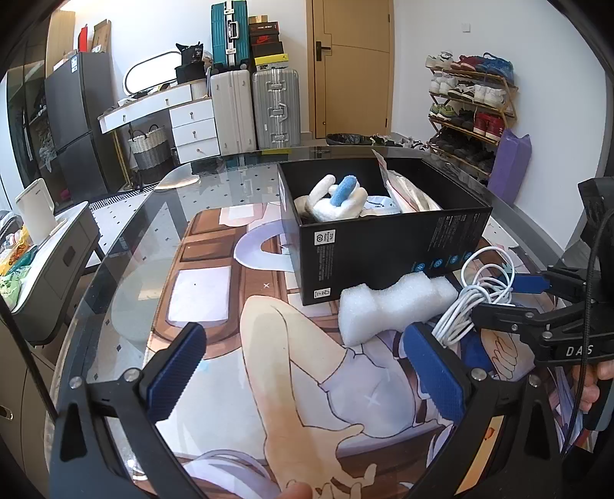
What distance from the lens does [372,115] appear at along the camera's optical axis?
216.3 cm

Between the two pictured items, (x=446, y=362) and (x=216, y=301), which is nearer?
(x=446, y=362)

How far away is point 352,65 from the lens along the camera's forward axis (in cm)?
174.3

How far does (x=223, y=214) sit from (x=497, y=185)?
4.896 ft

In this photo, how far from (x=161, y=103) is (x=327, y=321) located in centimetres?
190.9

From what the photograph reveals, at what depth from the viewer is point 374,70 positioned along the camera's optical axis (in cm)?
180.5

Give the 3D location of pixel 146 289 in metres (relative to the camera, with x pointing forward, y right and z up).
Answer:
(0.194, -0.159, -0.035)

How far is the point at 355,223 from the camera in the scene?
0.452ft

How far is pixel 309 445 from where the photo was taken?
102 mm

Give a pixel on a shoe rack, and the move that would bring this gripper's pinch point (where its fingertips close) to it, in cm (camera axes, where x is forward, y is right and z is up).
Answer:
(472,104), offset (84.2, 105.2, 98.6)

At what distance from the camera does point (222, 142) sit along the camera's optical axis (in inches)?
62.67

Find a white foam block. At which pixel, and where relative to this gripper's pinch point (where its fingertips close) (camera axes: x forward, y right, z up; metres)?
[392, 307], offset (0.009, 0.055, 0.002)

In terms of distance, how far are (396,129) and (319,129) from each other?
34.19 inches

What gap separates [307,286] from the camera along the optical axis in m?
0.163

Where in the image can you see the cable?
[468,307]

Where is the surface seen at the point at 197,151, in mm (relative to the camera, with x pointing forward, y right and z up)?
(1582, -845, 815)

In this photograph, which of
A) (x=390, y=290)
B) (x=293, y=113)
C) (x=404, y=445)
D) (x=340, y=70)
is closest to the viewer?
(x=404, y=445)

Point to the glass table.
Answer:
(127,246)

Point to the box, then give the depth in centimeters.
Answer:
(384, 238), 15.0 centimeters

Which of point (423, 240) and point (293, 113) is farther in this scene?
point (293, 113)

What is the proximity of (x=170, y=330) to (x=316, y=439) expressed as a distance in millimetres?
134

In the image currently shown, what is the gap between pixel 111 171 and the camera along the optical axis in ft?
4.723
